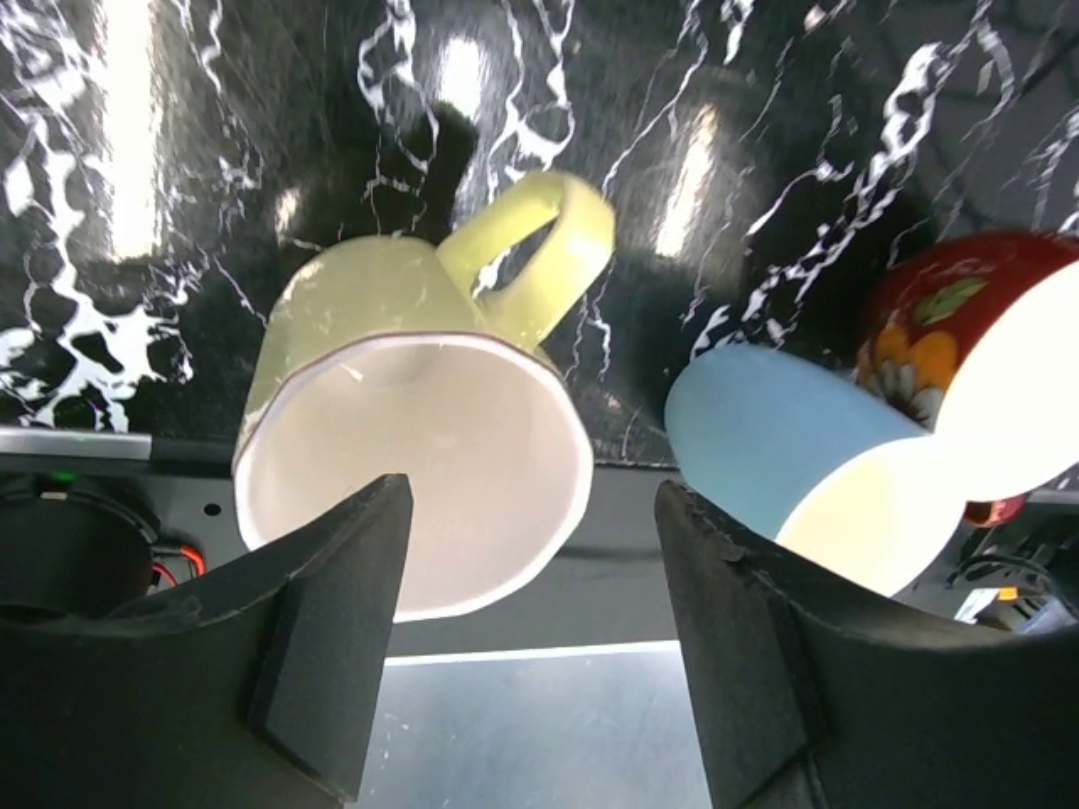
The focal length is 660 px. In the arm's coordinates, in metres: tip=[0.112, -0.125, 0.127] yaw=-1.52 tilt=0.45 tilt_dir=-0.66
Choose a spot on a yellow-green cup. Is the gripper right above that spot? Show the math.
Yellow-green cup: at (391, 371)
Spot straight below the gripper: (441, 304)
Error right in the picture ≈ -0.022 m
Error up in the picture ≈ -0.018 m
Picture right, in the arm's axes = (cos(yaw), sin(yaw)) = (cos(-1.52), sin(-1.52)) = (0.051, -0.999)
Picture up, in the arm's axes = (-sin(yaw), cos(yaw)) = (0.999, 0.051)
Move = error right × picture right + error up × picture up = -0.022 × (0.051, -0.999) + (-0.018) × (0.999, 0.051) = (-0.019, 0.021) m
Target = tip + move = (0.112, -0.125) + (-0.019, 0.021) = (0.093, -0.104) m
Length of the move = √((-0.019)² + 0.021²) = 0.028 m
Lined up (within 0.02 m)? 0.028 ≥ 0.02, so no
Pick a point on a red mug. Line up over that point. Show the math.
Red mug: at (968, 327)
Spot straight below the gripper: (441, 304)
Error right in the picture ≈ 0.177 m
Error up in the picture ≈ 0.001 m
Picture right, in the arm's axes = (cos(yaw), sin(yaw)) = (cos(-1.52), sin(-1.52)) = (0.051, -0.999)
Picture up, in the arm's axes = (-sin(yaw), cos(yaw)) = (0.999, 0.051)
Move = error right × picture right + error up × picture up = 0.177 × (0.051, -0.999) + 0.001 × (0.999, 0.051) = (0.010, -0.177) m
Target = tip + move = (0.112, -0.125) + (0.010, -0.177) = (0.122, -0.302) m
Length of the move = √(0.010² + (-0.177)²) = 0.177 m
Lined up before moving (within 0.02 m)? 0.177 ≥ 0.02, so no
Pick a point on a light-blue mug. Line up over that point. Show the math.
Light-blue mug: at (806, 459)
Spot straight below the gripper: (441, 304)
Error right in the picture ≈ 0.104 m
Error up in the picture ≈ -0.030 m
Picture right, in the arm's axes = (cos(yaw), sin(yaw)) = (cos(-1.52), sin(-1.52)) = (0.051, -0.999)
Picture up, in the arm's axes = (-sin(yaw), cos(yaw)) = (0.999, 0.051)
Move = error right × picture right + error up × picture up = 0.104 × (0.051, -0.999) + (-0.030) × (0.999, 0.051) = (-0.025, -0.105) m
Target = tip + move = (0.112, -0.125) + (-0.025, -0.105) = (0.087, -0.230) m
Length of the move = √((-0.025)² + (-0.105)²) = 0.108 m
Lined up before moving (within 0.02 m)? 0.108 ≥ 0.02, so no
